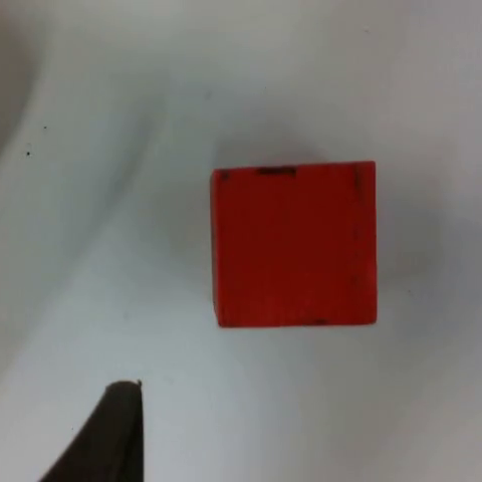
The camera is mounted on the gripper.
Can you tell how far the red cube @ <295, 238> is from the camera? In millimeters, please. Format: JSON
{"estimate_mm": 190}

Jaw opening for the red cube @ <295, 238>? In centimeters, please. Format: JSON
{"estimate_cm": 5.0}

